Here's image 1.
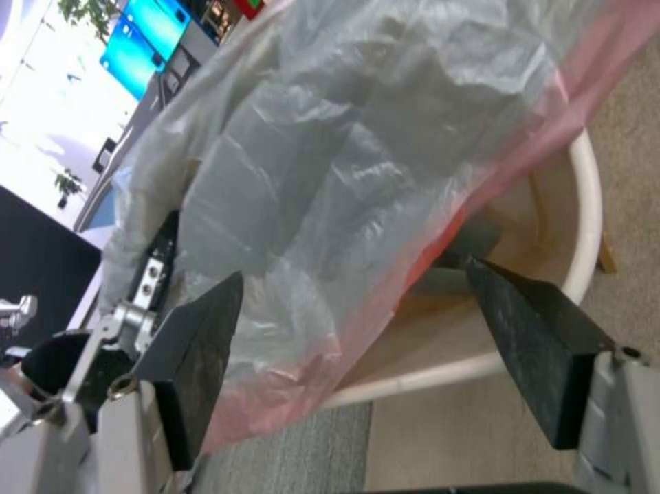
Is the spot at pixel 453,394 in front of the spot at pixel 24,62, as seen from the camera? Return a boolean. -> true
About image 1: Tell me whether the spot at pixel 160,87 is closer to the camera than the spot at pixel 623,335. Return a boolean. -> false
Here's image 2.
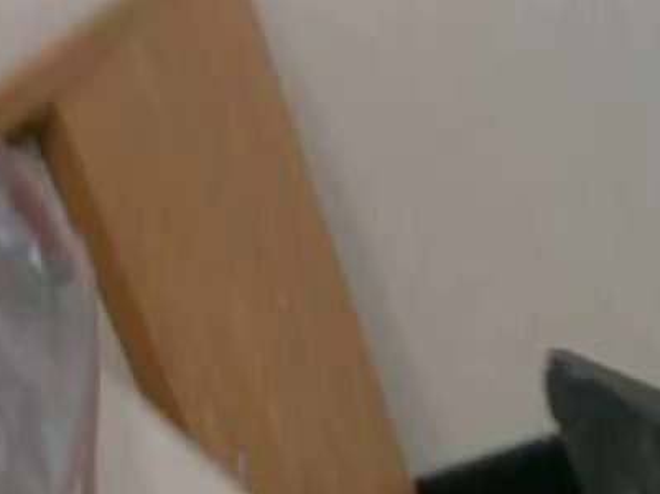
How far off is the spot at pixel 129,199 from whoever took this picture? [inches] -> 12.7 in
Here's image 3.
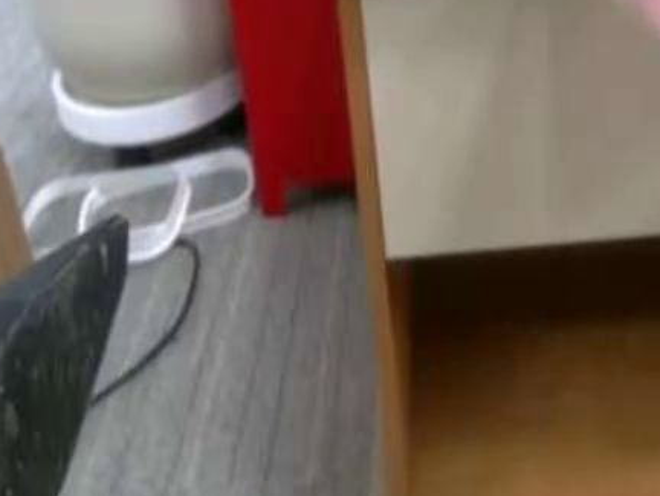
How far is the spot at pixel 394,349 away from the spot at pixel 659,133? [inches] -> 8.1 in
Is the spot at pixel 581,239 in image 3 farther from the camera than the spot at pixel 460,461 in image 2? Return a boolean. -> false
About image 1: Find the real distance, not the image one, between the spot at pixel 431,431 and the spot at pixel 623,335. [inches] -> 11.9 in
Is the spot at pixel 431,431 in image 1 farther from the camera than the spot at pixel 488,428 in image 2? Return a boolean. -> false
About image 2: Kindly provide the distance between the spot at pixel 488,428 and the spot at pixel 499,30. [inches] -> 10.5 in
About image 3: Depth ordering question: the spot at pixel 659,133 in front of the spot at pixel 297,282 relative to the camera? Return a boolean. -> true
